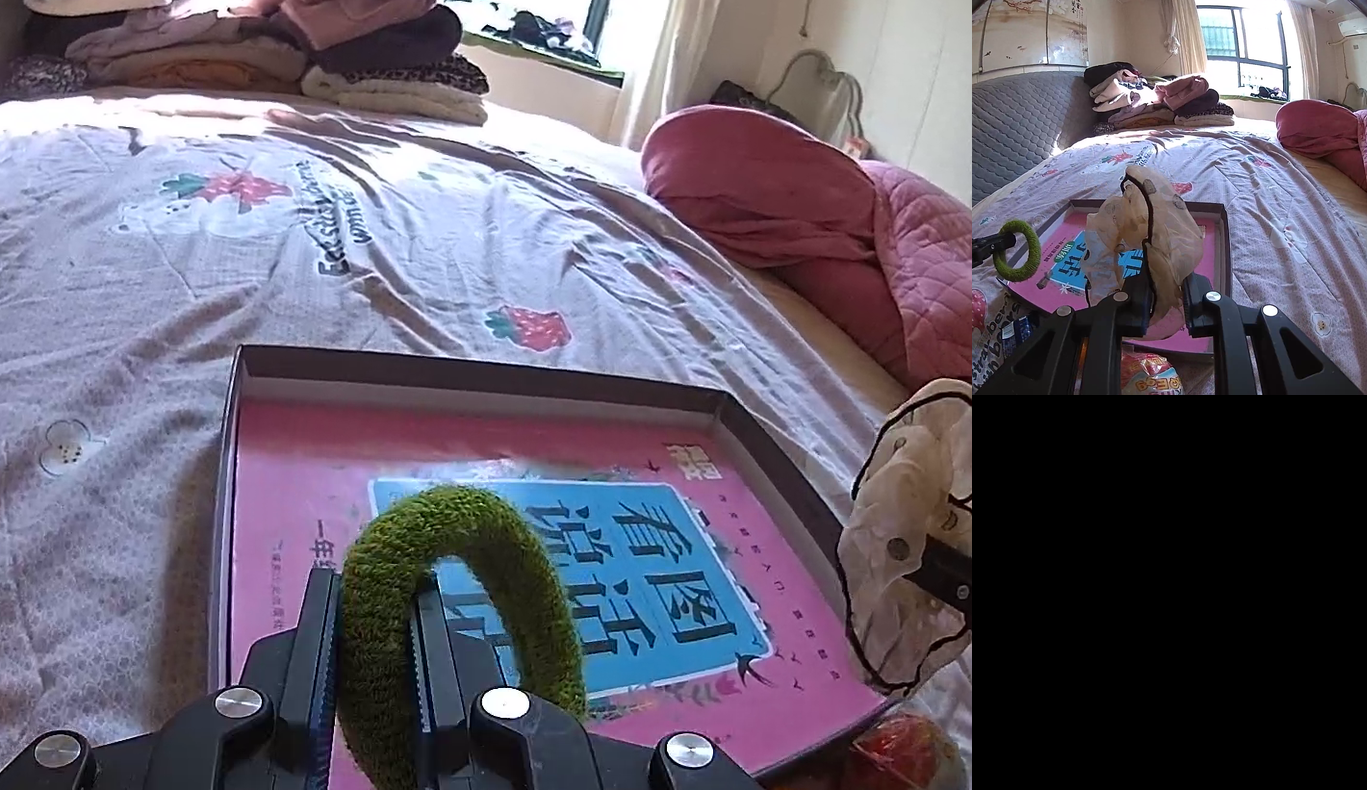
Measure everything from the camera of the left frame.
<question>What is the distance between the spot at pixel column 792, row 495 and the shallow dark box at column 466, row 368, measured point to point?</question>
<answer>It's about 205 millimetres.</answer>
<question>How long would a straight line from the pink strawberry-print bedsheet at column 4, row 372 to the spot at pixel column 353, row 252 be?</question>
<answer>approx 266 millimetres</answer>
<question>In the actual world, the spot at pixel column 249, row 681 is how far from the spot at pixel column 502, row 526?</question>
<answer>Just about 63 millimetres.</answer>
